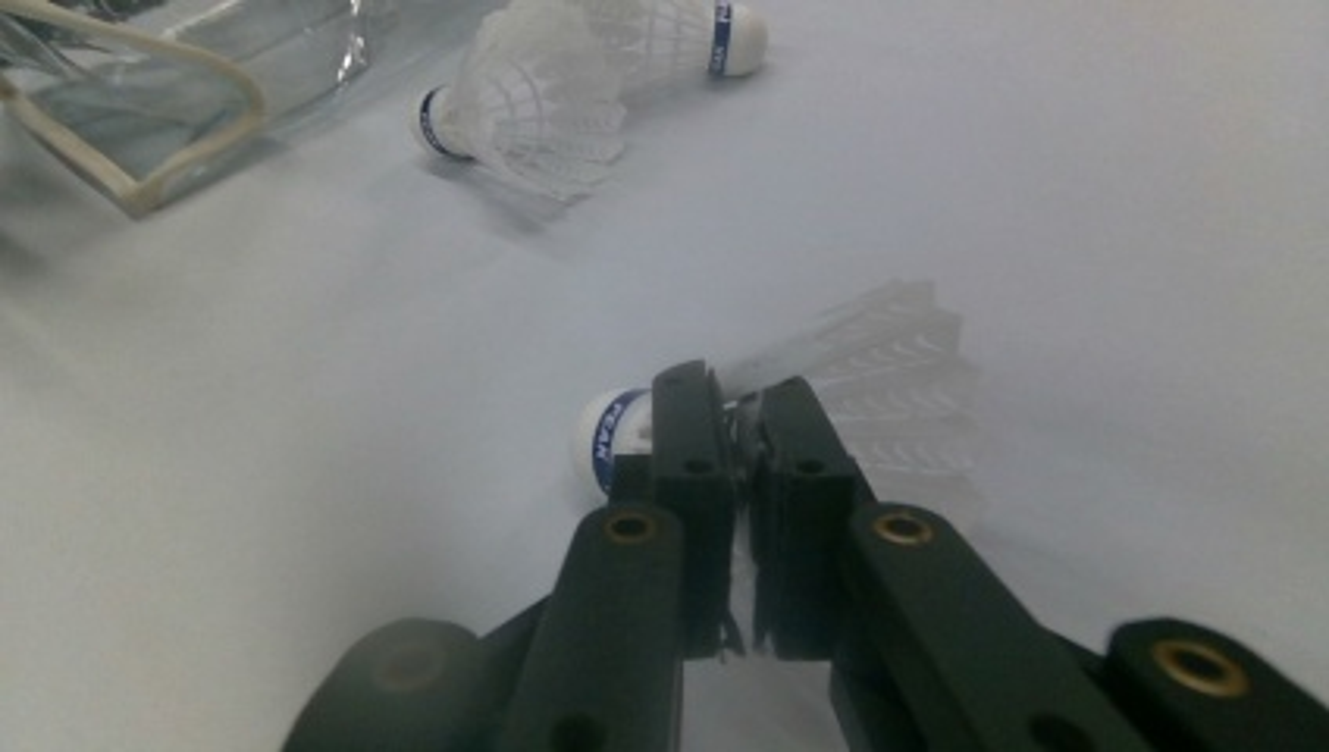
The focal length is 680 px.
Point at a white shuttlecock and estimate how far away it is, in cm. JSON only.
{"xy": [525, 117], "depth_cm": 23.7}
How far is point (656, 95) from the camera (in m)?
0.273
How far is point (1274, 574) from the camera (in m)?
0.125
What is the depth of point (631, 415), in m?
0.146
